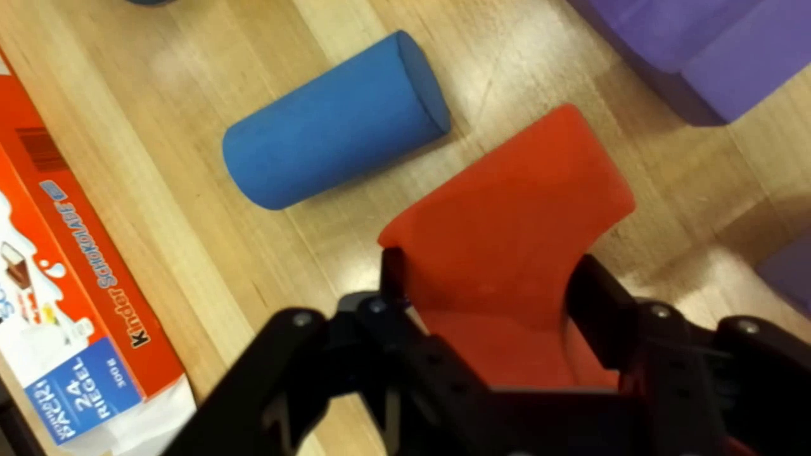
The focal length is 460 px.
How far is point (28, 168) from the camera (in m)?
0.222
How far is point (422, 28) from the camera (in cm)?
17.5
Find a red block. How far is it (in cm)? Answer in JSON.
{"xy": [519, 183], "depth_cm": 14.6}
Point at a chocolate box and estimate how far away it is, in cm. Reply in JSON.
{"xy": [83, 273], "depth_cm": 21.9}
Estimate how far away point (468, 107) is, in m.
0.176
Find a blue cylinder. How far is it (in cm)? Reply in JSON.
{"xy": [336, 120], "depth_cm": 15.4}
